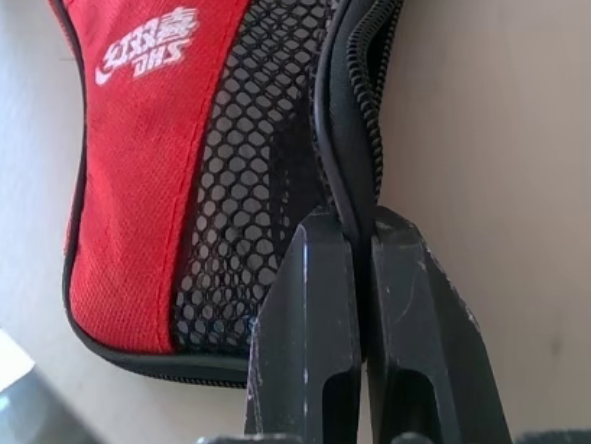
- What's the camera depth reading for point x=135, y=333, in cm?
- 13.8 cm.
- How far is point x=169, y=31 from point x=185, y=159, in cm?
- 3.6 cm.
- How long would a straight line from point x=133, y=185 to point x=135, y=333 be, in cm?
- 3.6 cm.
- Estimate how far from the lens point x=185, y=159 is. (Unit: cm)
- 13.5 cm.
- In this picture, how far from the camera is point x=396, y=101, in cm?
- 15.2 cm.
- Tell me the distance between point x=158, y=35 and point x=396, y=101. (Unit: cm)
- 6.5 cm.
